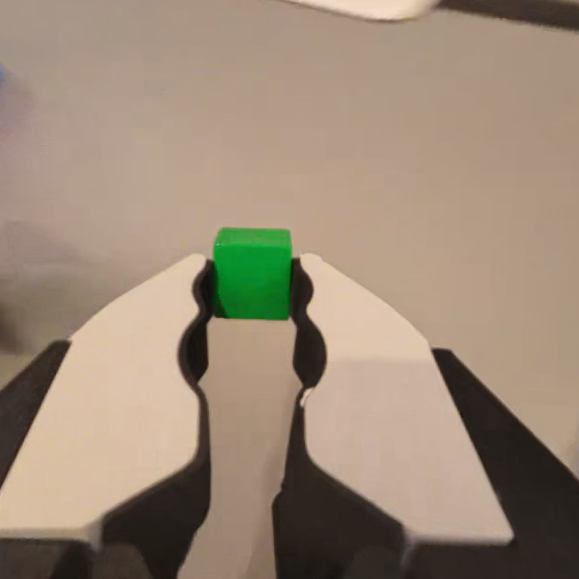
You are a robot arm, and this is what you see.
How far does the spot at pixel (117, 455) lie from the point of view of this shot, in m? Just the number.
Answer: 0.070
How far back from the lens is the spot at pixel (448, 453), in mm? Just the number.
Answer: 75
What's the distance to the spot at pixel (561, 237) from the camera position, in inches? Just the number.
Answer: 12.4
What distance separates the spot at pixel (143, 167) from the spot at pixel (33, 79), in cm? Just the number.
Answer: 25.1
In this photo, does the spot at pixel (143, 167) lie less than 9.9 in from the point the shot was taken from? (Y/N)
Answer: N
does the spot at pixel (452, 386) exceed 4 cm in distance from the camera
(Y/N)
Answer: Y
